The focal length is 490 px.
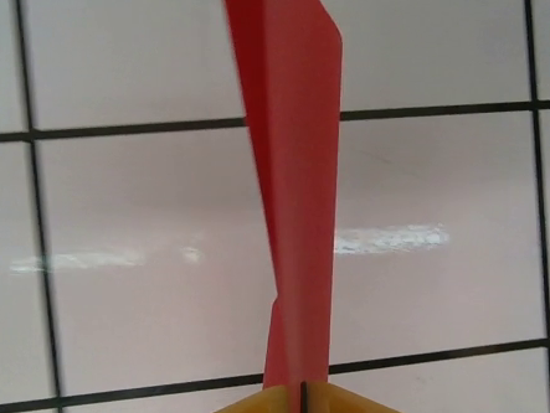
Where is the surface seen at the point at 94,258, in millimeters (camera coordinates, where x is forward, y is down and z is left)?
(185, 20, 68)

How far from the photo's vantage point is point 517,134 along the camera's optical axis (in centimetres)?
20.2

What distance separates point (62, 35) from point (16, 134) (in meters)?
0.04

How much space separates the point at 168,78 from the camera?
189 mm

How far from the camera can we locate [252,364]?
190mm

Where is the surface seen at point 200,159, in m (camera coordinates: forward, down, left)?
(0.189, -0.018, 0.028)

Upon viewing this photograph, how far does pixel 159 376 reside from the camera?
7.34 inches

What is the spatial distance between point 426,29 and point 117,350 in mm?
175

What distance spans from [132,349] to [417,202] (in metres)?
0.13

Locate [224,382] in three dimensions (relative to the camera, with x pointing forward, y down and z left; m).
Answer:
(0.189, 0.069, 0.020)

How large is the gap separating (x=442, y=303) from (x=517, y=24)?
12.0 cm

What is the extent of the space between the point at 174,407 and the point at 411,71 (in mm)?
162

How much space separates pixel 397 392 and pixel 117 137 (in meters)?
0.15

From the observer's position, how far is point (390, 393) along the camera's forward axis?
0.20 m

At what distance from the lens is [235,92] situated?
19.1cm

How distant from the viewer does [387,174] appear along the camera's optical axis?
0.644 feet

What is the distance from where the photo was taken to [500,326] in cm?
20.0

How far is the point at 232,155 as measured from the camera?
19.1 centimetres
